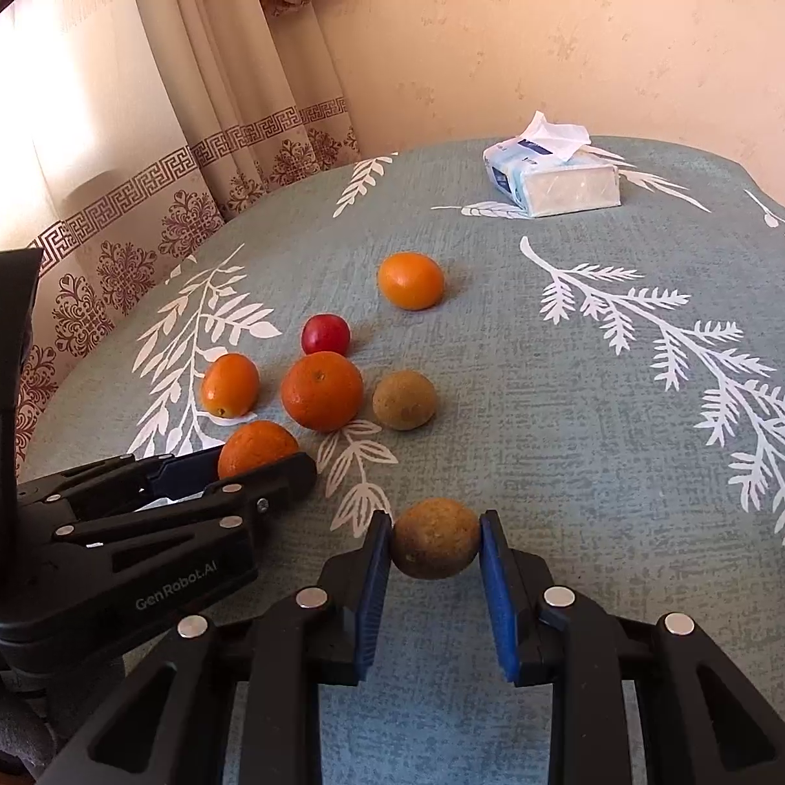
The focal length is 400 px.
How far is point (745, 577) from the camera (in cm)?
10.1
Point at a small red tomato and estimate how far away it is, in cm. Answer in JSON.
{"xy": [326, 331], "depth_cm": 21.8}
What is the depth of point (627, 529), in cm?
12.8
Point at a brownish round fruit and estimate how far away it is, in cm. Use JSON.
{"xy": [437, 532], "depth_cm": 10.9}
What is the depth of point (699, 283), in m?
0.205
